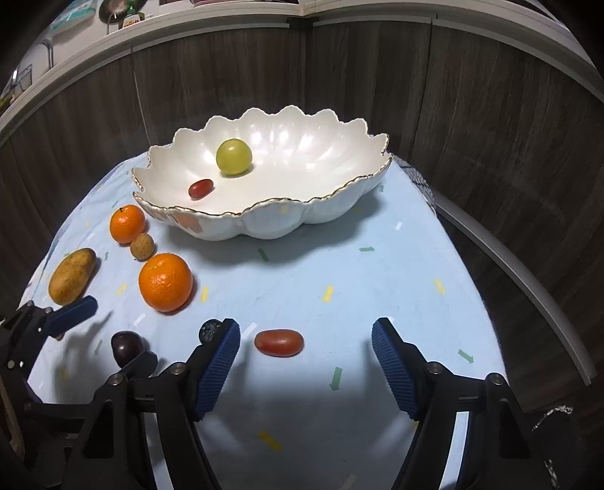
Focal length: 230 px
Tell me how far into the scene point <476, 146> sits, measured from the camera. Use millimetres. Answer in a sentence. It's 253 mm away.
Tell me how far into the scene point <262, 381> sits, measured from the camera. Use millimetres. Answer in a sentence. It's 127 mm away.
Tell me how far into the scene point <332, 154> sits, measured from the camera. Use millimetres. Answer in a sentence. It's 288 mm away.
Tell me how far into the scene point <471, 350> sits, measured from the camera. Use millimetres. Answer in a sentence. It's 131 mm away.
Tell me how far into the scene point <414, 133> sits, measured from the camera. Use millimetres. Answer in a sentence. It's 344 mm away.
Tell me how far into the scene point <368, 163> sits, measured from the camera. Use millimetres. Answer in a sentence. It's 229 mm away.
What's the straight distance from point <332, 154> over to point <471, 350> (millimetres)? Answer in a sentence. The distance is about 275 mm.
